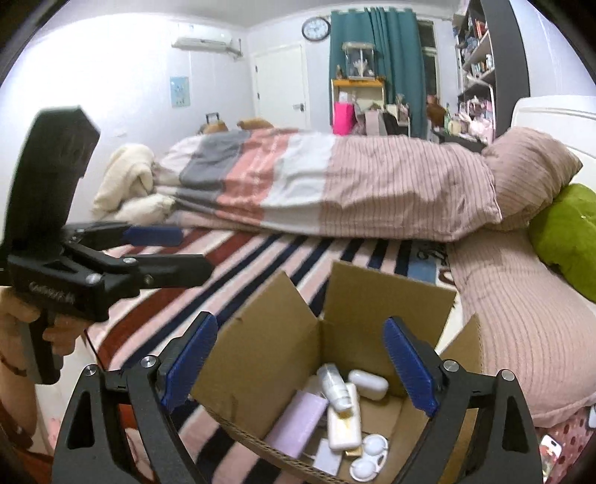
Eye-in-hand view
* **less depth (the spot at pixel <361, 302> vs the spot at pixel <444, 309>):** spot at pixel <444, 309>
* **less depth (the spot at pixel <366, 433> vs the spot at pixel <158, 147>):** spot at pixel <366, 433>
* **less depth (the spot at pixel <129, 239> vs the spot at pixel <349, 347>):** spot at pixel <129, 239>
* **Euclidean distance the spot at pixel <349, 347> to the spot at pixel <361, 302> (centimeters):** 6.4
* **depth to the spot at pixel <365, 350> (centimeters):** 23.2
* **measured distance the spot at pixel <365, 350> to the spot at pixel <129, 239> (centimeters):** 26.2
* **true distance the spot at pixel <444, 309> to the spot at pixel <366, 433> (centimeters):** 17.3
